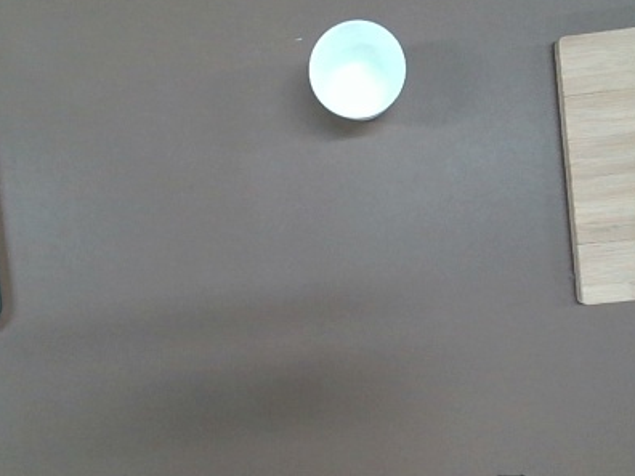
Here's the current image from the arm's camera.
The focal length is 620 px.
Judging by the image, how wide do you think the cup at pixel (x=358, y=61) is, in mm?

Best guess: 76 millimetres.

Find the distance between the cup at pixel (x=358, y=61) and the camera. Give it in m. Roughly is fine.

It's 0.55 metres away.

